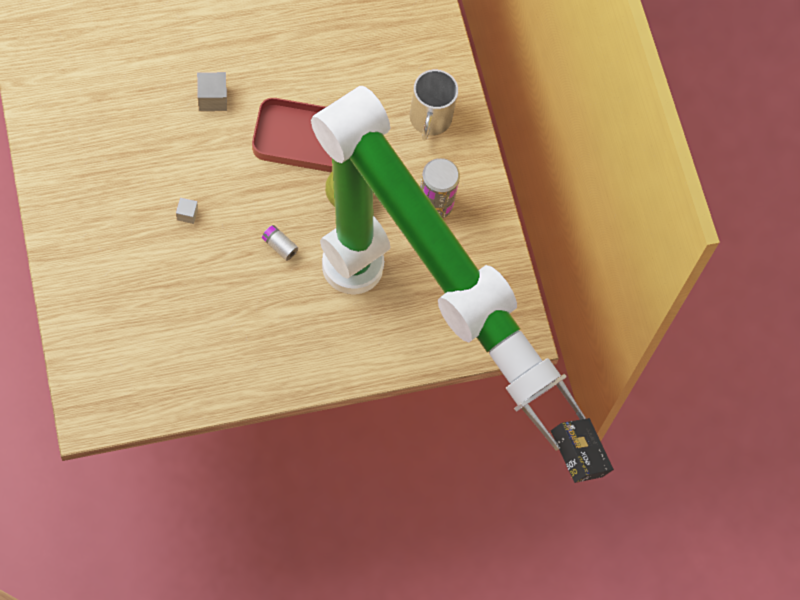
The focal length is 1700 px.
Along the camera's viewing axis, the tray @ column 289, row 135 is 3.13 m out.
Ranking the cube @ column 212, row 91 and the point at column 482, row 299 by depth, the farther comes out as the cube @ column 212, row 91.
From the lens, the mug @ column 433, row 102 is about 3.17 m away.
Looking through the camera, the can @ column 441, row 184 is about 2.98 m away.
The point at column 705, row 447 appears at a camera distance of 3.59 m.
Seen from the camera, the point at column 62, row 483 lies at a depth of 3.46 m.
